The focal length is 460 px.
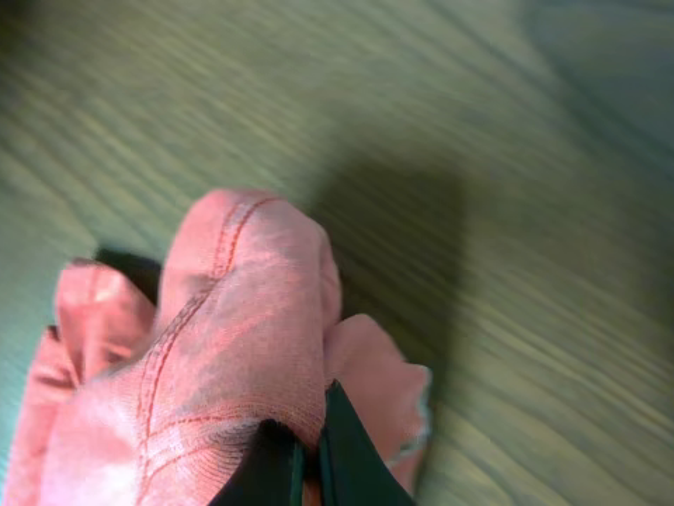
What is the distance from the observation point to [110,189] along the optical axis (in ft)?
0.835

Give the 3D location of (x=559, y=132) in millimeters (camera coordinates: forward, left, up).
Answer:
(256, -121, 66)

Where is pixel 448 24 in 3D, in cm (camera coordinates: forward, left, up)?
(26.1, -6.3, 12.9)

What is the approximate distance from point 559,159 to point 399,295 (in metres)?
0.114

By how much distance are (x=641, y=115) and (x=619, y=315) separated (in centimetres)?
10.9

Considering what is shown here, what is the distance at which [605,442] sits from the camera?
0.796 feet

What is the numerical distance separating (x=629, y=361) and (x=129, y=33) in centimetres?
33.4

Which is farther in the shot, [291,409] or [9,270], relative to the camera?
[9,270]

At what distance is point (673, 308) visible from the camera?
24.8 centimetres

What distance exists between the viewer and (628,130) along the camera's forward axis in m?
0.256

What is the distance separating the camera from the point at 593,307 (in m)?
0.248

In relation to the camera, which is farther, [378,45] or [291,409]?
[378,45]

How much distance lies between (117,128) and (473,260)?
0.216 meters

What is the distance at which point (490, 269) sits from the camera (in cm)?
25.0

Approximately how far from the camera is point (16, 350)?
0.247 metres

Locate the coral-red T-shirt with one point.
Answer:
(229, 316)

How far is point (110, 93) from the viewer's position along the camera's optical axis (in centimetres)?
25.9
